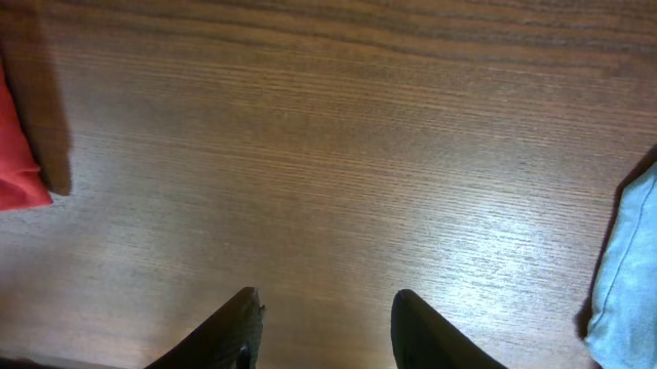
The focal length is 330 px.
Give me the fingertip distance to the red garment at (24, 194). Give it in inches.
about 10.2in
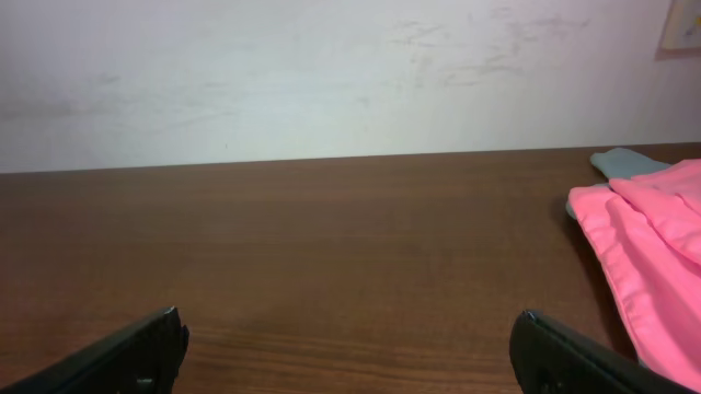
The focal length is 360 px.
Give me the fingertip distance to the cloth at (639, 215). Give it in inches.
about 14.7in
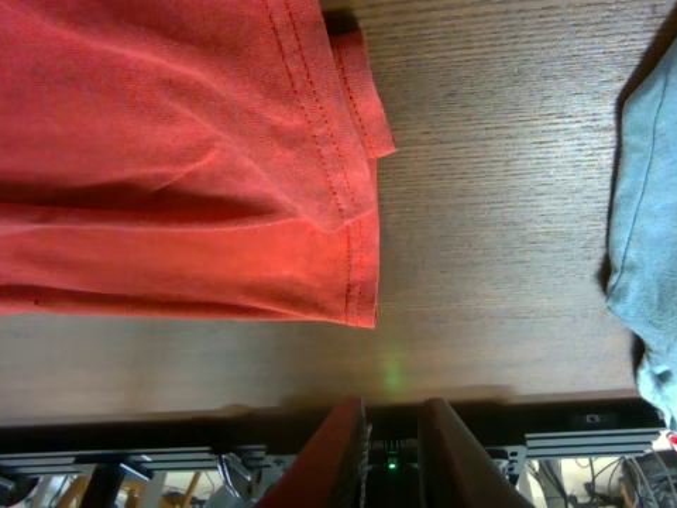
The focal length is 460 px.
Give me the fingertip distance to the cloth at (167, 138). Give it in inches.
about 5.2in
